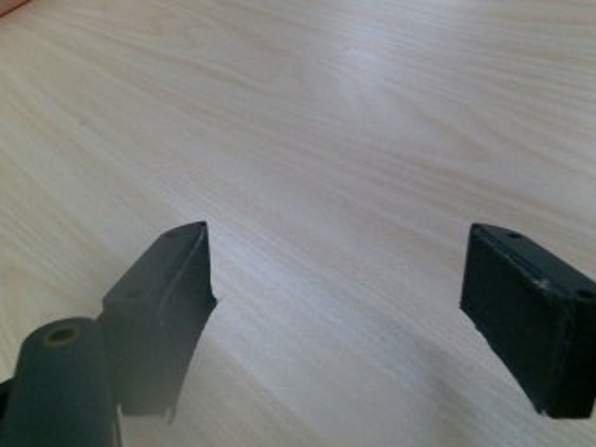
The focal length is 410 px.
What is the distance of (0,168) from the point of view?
0.751ft

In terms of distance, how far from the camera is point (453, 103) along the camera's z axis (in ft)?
0.66

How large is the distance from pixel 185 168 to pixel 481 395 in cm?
16.1

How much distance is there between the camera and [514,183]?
0.17 meters

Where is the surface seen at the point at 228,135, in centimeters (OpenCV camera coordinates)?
(-3.7, -4.7, 21.4)

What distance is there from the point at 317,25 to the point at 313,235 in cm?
16.2

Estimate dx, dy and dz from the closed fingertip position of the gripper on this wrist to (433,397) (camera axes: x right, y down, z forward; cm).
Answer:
(3.3, 4.9, 1.5)

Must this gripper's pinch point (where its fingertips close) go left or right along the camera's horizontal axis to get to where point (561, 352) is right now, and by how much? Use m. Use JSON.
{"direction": "right", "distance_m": 0.035}

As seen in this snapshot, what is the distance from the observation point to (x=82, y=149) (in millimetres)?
226

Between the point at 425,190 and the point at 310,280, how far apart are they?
0.208ft

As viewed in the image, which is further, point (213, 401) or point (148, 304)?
point (213, 401)

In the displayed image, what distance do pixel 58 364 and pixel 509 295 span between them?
0.263 ft

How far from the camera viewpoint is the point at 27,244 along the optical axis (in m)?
0.19

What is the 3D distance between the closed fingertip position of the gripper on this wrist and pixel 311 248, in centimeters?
5.4

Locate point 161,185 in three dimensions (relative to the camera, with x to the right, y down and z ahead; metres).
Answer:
(-0.068, -0.019, 0.201)

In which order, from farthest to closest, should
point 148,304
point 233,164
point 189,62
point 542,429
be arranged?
point 189,62, point 233,164, point 542,429, point 148,304

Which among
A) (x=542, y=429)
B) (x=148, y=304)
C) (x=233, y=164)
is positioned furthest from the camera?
(x=233, y=164)

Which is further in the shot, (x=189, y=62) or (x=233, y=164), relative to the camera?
(x=189, y=62)

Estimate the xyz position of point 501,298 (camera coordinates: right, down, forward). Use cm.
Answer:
(4.3, 1.6, 8.4)

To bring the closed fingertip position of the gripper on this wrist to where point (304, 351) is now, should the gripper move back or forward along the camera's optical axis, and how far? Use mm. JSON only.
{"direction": "forward", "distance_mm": 30}

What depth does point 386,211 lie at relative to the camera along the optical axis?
0.559 feet

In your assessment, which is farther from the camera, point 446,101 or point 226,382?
point 446,101

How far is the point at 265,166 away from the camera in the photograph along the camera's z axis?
0.20 metres

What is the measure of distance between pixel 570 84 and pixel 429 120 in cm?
7.1

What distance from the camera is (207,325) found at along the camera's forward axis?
15.4cm

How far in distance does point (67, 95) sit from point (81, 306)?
0.527 feet

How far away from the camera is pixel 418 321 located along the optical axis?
14.2 centimetres
